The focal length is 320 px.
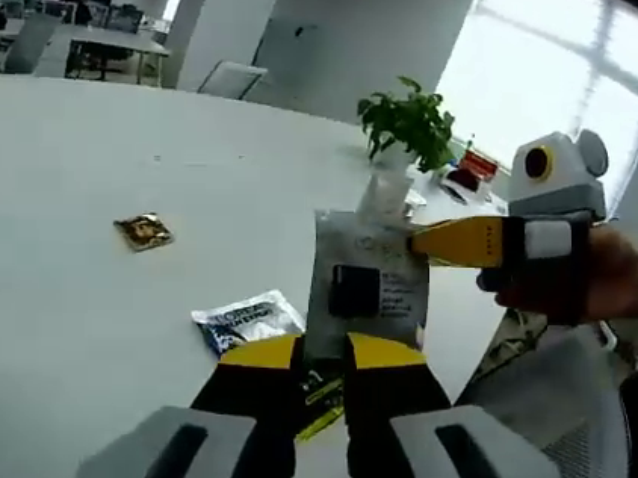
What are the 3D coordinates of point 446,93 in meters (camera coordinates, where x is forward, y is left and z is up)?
(2.293, -1.074, 1.171)

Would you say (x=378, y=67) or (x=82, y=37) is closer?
(x=82, y=37)

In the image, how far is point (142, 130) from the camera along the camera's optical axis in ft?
1.96

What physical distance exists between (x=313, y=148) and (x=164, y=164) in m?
0.54

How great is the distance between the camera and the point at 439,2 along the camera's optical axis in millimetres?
2074

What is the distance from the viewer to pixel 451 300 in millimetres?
521

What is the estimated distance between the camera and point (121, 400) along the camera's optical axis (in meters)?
0.19

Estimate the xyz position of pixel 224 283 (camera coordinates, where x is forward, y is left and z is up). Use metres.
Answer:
(0.357, 0.108, -0.053)

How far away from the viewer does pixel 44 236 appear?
0.27 meters

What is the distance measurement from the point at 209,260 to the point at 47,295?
0.662 ft

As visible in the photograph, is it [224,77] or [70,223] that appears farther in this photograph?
[224,77]

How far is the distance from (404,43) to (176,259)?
281.5 cm

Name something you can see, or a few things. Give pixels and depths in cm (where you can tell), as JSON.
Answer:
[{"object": "potted plant", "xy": [410, 121], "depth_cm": 98.7}, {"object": "white table", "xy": [18, 251]}, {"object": "small gold wrapper", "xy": [141, 232], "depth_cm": 35.9}, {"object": "grey flat pack", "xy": [369, 280], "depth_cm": 14.2}, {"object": "dark-and-silver sachet", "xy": [248, 318], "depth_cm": 32.4}]

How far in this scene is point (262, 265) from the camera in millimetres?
413

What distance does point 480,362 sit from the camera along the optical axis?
40.1 centimetres

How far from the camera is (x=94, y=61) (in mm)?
2395

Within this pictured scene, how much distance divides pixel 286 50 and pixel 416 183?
9.322 feet

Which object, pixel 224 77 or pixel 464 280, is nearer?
pixel 464 280
